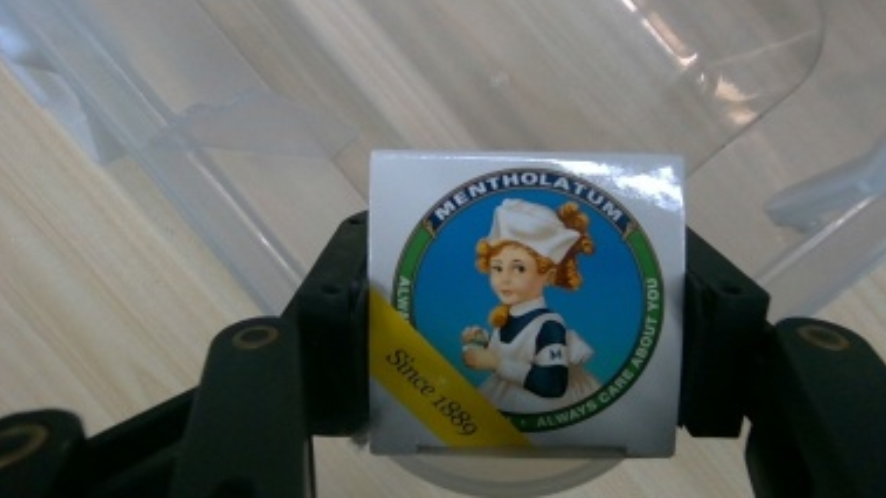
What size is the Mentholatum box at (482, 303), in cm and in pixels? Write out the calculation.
Real size ~ 4.8 cm
Edge pixels: (372, 303), (681, 303)
Size in pixels = 681 - 372 = 309 px
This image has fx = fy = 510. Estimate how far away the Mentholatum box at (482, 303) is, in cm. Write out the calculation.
Distance = focal length * real size / size in pixels = 510 * 4.8 / 309 = 7.9 cm
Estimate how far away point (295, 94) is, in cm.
20.1
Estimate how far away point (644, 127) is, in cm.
18.9
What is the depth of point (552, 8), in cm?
19.1
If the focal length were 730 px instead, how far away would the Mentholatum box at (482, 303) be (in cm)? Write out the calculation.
Distance = focal length * real size / size in pixels = 730 * 4.8 / 309 = 11.3 cm
